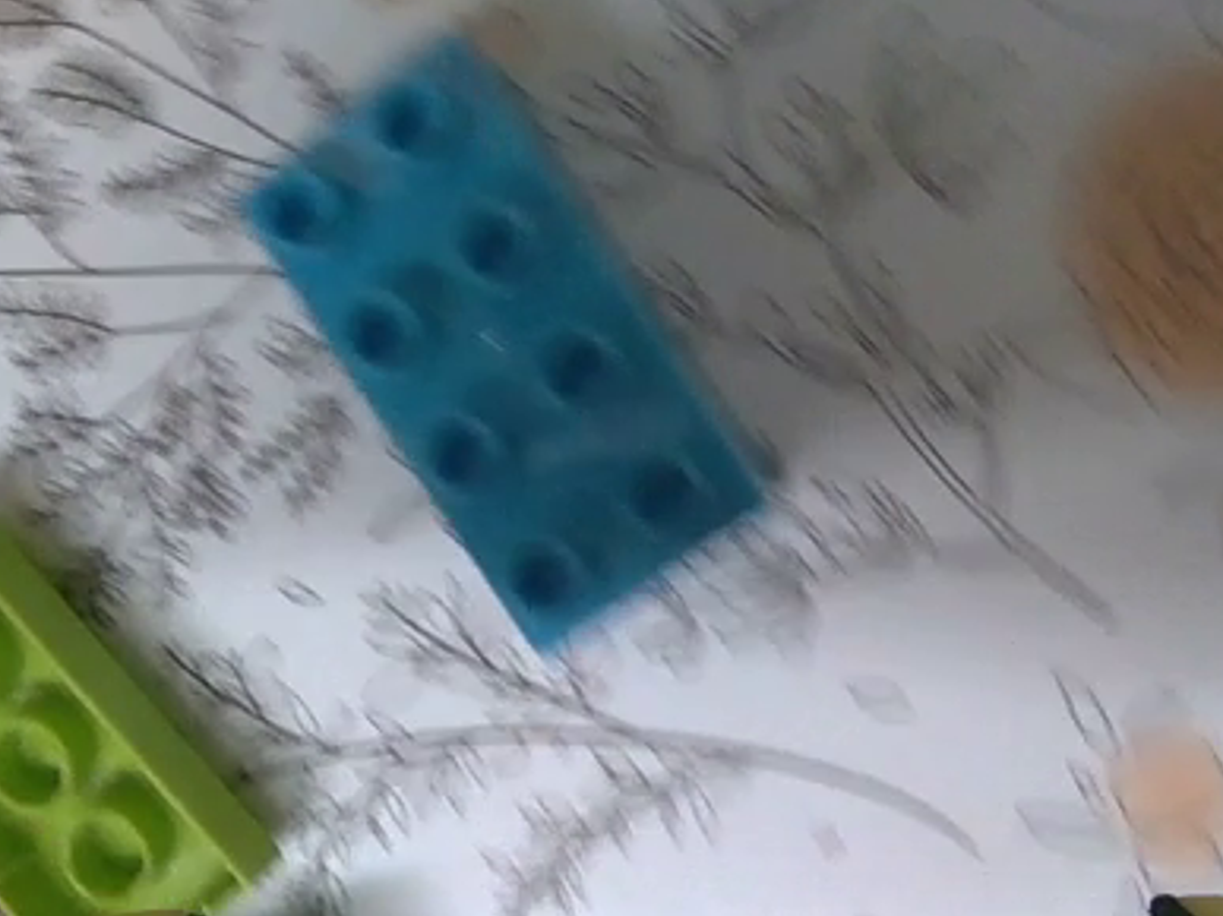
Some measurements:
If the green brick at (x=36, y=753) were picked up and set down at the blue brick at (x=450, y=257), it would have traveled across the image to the right.
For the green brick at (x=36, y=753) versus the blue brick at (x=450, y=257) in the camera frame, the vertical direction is down.
